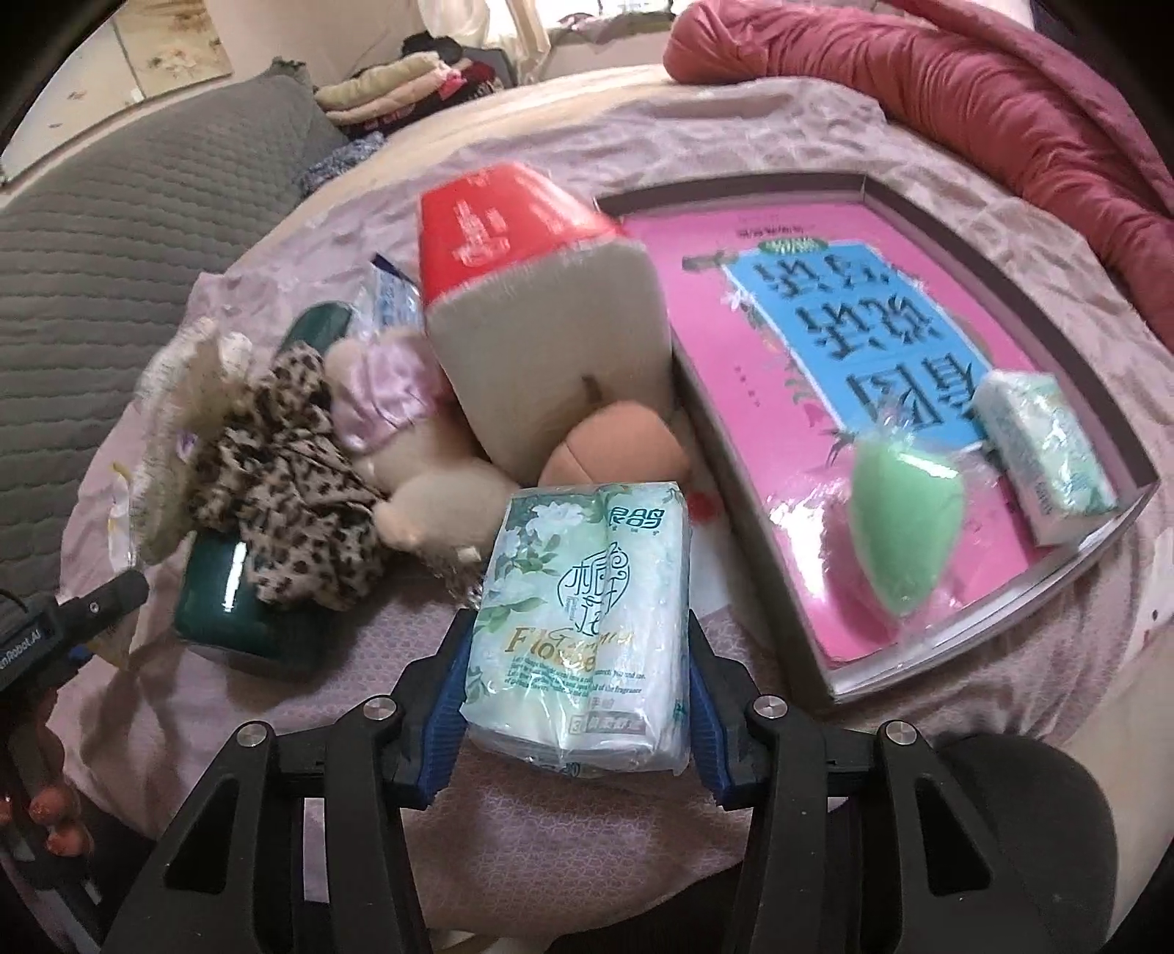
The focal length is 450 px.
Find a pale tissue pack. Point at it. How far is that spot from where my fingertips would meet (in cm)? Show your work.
Where the fingertips would meet: pixel (583, 627), depth ≈ 12.9 cm
Pale tissue pack: pixel (577, 680), depth ≈ 9.0 cm
Ahead = object depth - fingertip depth = 9.0 - 12.9 = -3.9 cm
Right of the fingertips ≈ -0.2 cm
Down from the fingertips ≈ 0.1 cm
Total distance = √(ahead² + right² + down²) = √((-3.9)² + (-0.2)² + 0.1²) = 3.9 cm
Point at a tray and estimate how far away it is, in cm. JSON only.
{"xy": [817, 296], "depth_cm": 19.7}
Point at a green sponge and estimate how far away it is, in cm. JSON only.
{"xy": [907, 505], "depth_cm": 10.0}
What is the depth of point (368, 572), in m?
0.149
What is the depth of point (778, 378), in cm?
17.5
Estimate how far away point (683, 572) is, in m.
0.108
